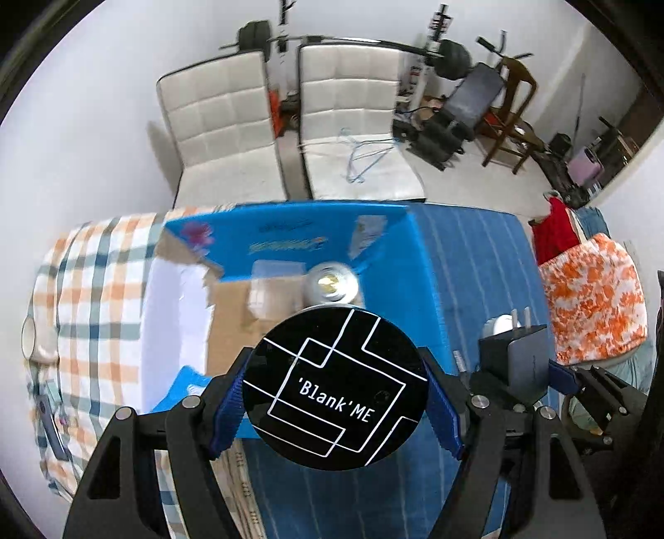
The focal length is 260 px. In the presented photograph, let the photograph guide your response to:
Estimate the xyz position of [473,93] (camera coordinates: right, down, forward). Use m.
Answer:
(0.906, -1.237, 1.134)

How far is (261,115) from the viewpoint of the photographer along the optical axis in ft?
2.483

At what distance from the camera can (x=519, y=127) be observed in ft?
4.018

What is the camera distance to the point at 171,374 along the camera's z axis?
260 mm

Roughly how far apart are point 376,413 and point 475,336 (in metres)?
0.361

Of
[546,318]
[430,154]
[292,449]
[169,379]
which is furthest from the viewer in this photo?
[430,154]

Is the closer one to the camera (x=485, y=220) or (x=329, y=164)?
(x=485, y=220)

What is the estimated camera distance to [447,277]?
41.0 centimetres

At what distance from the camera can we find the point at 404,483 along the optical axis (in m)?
0.283

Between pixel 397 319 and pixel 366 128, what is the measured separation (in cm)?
90.3

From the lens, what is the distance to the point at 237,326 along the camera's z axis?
1.119ft

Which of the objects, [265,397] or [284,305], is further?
[284,305]

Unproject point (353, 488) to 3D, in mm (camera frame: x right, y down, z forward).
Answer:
(27, 295, 276)

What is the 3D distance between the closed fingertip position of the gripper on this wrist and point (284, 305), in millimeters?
183

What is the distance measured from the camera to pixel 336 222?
1.013ft

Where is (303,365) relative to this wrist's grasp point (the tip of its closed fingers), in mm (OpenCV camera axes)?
(-12, -3, -37)

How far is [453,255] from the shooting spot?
42.5 cm

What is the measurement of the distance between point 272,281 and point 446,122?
5.173 feet

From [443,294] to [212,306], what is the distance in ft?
1.195

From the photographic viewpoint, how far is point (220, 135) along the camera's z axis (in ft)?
2.530

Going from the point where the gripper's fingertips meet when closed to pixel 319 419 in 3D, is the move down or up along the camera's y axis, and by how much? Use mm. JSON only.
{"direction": "down", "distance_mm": 20}

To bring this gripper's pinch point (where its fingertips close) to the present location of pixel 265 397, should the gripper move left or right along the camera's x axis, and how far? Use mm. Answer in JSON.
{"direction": "left", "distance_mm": 27}

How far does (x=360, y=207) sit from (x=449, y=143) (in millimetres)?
1448

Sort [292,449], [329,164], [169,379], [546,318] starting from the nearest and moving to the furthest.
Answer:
[292,449] < [169,379] < [546,318] < [329,164]

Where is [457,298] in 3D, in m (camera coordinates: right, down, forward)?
(0.210, 0.028, 0.400)

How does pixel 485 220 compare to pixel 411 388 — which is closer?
pixel 411 388

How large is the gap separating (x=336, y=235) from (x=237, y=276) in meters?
0.162
